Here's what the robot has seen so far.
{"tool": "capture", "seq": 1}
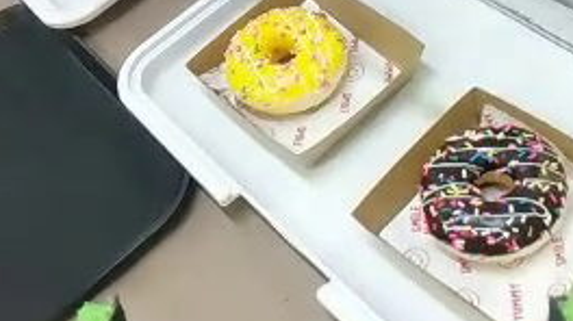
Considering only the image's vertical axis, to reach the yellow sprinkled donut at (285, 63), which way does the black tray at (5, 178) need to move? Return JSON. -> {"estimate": "up"}
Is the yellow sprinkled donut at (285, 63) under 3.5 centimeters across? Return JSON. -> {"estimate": false}
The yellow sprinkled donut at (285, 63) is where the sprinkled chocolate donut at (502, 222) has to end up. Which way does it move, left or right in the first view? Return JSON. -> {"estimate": "left"}
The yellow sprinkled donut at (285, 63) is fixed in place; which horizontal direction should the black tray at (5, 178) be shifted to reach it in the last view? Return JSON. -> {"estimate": "right"}
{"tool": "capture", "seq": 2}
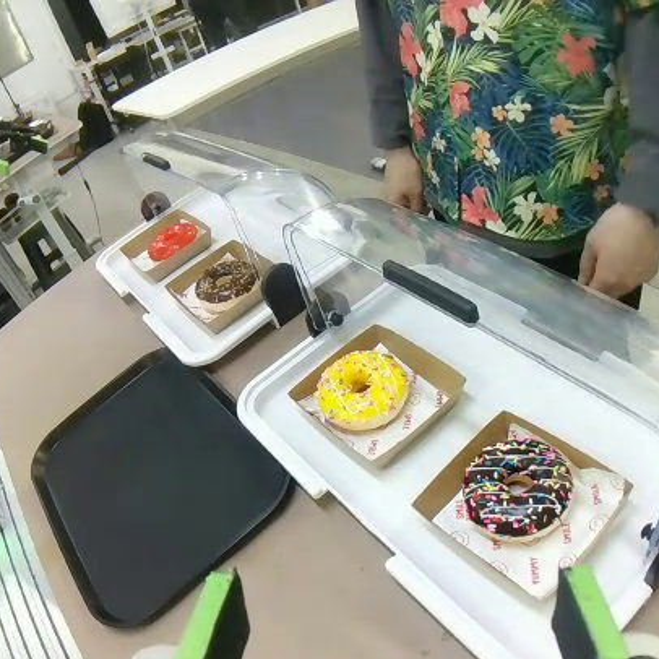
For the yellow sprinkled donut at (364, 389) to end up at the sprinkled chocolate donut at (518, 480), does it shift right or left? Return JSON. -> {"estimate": "right"}
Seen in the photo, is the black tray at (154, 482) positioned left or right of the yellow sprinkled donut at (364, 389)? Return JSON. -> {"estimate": "left"}
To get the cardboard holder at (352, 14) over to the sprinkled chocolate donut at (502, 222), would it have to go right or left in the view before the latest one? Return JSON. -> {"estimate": "right"}
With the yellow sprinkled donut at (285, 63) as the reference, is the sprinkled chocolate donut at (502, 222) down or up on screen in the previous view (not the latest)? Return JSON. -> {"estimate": "down"}
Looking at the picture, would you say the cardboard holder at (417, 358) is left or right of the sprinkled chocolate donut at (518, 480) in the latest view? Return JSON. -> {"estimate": "left"}
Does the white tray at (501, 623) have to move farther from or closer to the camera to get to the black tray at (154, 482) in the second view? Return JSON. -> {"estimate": "farther"}
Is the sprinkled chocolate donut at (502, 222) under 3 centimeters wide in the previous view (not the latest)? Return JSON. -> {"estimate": false}
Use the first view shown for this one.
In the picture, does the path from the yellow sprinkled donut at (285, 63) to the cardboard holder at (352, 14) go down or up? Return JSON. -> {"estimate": "up"}
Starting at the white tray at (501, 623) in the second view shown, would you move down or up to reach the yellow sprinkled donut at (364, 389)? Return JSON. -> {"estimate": "up"}
